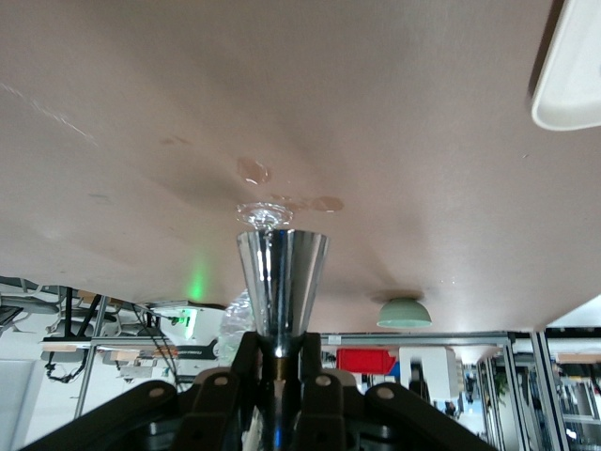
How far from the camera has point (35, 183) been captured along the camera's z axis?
0.382 metres

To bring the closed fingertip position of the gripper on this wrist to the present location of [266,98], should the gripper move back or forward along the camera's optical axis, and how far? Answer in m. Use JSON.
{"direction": "forward", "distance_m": 0.093}

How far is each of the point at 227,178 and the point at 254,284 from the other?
0.774 ft

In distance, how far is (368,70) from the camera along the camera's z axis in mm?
233

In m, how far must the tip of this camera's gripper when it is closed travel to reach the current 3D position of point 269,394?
0.025

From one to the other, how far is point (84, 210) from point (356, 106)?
36.2 centimetres

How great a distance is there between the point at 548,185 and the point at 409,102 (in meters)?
0.205

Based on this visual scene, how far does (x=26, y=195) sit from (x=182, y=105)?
0.271 metres

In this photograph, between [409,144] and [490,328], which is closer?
[409,144]

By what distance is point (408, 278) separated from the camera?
71.2cm

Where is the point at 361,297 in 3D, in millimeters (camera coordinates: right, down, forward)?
(142, 167, 898)

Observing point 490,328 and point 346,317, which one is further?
point 490,328

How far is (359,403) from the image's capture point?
0.113 m

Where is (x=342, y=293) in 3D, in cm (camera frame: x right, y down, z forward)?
(9.1, 15.0, 85.6)

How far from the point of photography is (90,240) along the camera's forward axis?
0.543 metres

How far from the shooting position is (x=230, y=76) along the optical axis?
0.240m

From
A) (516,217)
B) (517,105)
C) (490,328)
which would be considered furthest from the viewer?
(490,328)

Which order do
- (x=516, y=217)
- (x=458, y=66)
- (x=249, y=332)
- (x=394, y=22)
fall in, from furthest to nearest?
(x=516, y=217) → (x=458, y=66) → (x=394, y=22) → (x=249, y=332)

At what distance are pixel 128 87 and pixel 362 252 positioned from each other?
0.406m

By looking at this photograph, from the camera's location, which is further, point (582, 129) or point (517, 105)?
point (582, 129)

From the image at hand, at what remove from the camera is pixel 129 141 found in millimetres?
309

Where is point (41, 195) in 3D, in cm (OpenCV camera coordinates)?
(-29.6, -3.8, 40.8)

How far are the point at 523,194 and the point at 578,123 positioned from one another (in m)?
0.137

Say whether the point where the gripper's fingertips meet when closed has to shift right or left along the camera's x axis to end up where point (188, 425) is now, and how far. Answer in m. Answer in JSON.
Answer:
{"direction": "left", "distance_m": 0.018}

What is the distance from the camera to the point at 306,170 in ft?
1.143

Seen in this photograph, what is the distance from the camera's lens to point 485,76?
0.234 metres

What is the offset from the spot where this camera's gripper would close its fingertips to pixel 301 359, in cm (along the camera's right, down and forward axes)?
(1.0, -1.5, -3.1)
